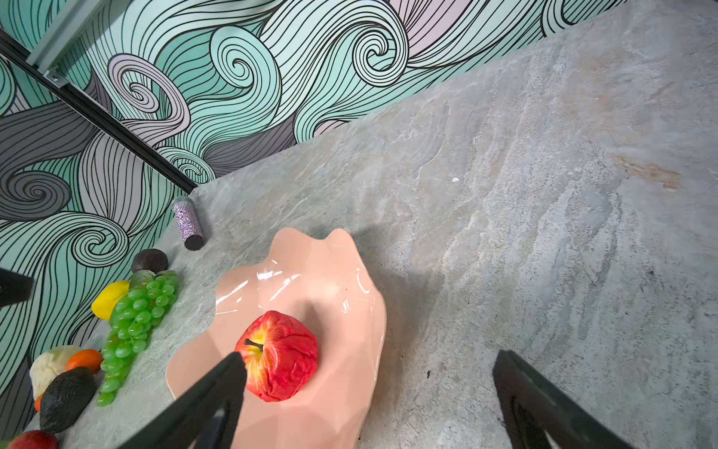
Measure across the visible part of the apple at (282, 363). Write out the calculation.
Physical size ≈ 7.2 cm
Edge pixels: (245, 330), (305, 383)
Size in pixels = √((305 - 245)² + (383 - 330)²) = 80 px
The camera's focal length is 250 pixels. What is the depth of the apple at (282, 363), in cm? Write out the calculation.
Depth = focal length · physical size / size in pixels = 250 · 7.2 / 80 = 22.5 cm
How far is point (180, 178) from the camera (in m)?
0.809
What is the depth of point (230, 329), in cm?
30.4
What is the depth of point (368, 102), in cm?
55.8
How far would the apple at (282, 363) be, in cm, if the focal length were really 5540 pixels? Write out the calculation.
Depth = focal length · physical size / size in pixels = 5540 · 7.2 / 80 = 498.6 cm
